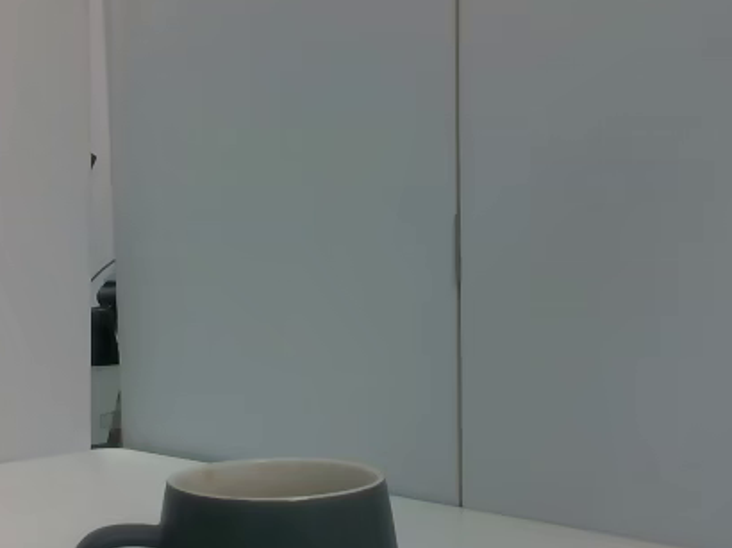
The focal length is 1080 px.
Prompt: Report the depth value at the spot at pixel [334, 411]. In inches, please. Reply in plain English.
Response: The camera is 31.2 inches from the spot at pixel [334, 411].

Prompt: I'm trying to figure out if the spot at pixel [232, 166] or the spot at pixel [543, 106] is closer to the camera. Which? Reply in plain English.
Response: It's the spot at pixel [543, 106].

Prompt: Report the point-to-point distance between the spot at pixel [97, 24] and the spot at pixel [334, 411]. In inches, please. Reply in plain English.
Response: 16.7 inches

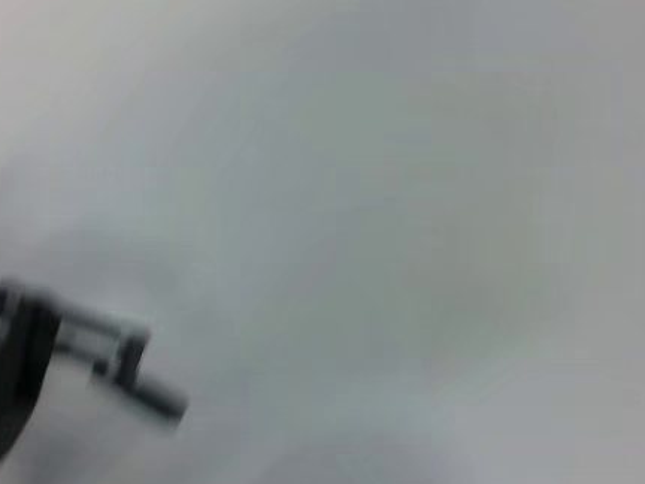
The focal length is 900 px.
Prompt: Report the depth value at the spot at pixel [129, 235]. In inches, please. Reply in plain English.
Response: The camera is 17.3 inches from the spot at pixel [129, 235].

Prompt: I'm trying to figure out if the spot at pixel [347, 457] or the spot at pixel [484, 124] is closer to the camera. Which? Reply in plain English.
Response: It's the spot at pixel [347, 457].

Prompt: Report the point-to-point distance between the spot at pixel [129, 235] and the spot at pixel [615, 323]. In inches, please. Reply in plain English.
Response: 9.0 inches

